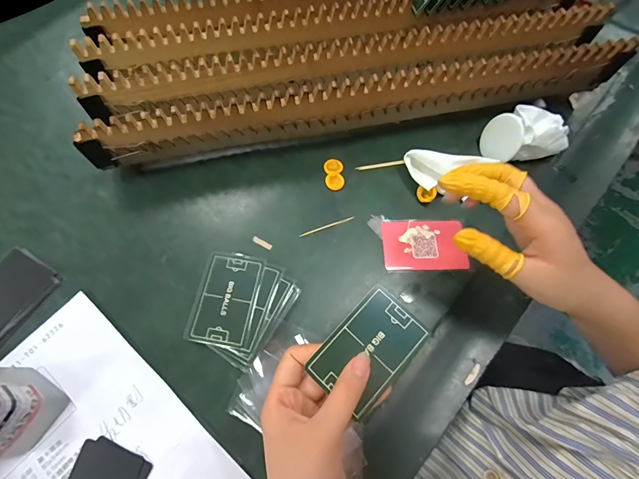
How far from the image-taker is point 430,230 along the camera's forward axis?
13.97 inches

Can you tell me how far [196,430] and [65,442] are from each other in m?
0.111

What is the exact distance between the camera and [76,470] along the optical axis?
10.41 inches

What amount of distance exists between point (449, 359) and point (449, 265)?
0.092 m

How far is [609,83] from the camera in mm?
432

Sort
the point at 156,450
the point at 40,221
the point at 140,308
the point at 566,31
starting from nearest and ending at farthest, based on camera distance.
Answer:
1. the point at 156,450
2. the point at 140,308
3. the point at 40,221
4. the point at 566,31

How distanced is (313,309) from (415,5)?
356mm

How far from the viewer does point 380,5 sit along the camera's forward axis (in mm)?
375

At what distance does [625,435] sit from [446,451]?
163 mm

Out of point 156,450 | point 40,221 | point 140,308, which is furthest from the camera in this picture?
point 40,221

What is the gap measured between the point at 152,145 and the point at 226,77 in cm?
10.5

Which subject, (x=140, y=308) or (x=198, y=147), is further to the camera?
(x=198, y=147)

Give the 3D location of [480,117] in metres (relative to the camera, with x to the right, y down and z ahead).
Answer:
(0.194, -0.146, 0.405)

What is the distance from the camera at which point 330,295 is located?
0.326 meters

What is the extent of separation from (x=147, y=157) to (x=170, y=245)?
0.321 ft

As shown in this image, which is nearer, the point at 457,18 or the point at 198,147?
the point at 198,147

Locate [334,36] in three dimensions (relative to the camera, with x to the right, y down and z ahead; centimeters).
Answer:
(1.7, -23.7, 39.0)

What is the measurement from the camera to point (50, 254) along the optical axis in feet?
1.100

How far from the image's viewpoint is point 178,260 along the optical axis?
1.104ft

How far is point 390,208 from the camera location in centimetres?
36.7

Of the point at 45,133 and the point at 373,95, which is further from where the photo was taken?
the point at 45,133

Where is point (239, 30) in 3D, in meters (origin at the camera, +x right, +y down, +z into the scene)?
(-0.088, -0.229, 0.366)

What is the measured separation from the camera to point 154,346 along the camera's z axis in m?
0.303
